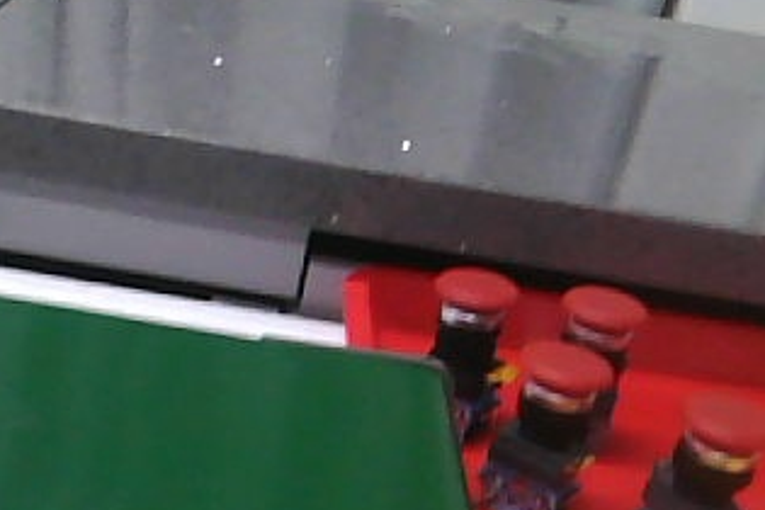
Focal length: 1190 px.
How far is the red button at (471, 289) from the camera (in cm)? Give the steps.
Actual size ≈ 3.6 cm
Edges: (435, 282), (516, 298)
Size in the image = √((516 - 435)² + (298 - 282)²) = 83 px
Depth = focal length · actual size / size in the image = 1190 · 3.6 / 83 = 51.6 cm
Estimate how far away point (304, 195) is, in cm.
62.0
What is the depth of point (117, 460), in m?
0.388
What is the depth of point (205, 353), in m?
0.462
